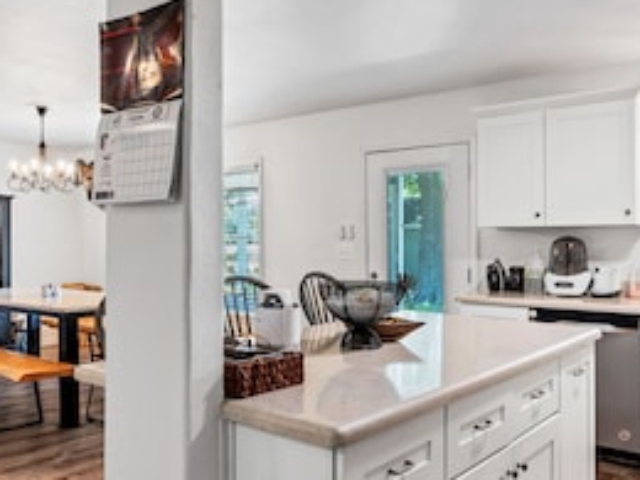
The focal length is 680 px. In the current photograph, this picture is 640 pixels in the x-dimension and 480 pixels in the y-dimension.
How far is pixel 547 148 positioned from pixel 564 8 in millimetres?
1145

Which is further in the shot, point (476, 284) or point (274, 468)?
point (476, 284)

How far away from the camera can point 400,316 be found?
3.02 meters

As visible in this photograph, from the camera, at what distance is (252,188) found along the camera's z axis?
21.2 feet

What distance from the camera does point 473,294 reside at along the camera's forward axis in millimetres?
4638

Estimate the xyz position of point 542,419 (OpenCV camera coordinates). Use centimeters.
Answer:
(73, 60, 228)

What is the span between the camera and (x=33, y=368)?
3.98 meters

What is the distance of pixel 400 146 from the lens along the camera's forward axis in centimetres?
544

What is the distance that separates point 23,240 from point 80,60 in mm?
3991

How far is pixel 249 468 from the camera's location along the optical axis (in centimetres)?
149

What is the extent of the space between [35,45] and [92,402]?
104 inches

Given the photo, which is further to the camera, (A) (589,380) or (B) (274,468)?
(A) (589,380)

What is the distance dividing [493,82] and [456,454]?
3668 millimetres

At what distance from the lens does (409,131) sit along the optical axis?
5.39m

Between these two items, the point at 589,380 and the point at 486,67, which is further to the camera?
the point at 486,67

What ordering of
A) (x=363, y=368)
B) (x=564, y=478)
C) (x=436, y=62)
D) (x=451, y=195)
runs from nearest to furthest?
1. (x=363, y=368)
2. (x=564, y=478)
3. (x=436, y=62)
4. (x=451, y=195)

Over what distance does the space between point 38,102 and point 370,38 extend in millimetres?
2949

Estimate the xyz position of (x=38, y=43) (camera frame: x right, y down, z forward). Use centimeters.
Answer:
(-162, -112, 380)

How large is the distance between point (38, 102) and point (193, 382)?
459 centimetres

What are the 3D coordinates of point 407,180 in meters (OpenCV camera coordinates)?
(0.68, -0.46, 5.44)

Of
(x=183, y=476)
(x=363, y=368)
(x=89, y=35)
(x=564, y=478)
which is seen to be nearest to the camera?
(x=183, y=476)

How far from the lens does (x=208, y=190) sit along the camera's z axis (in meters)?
1.49

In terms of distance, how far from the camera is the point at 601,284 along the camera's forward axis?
13.6ft
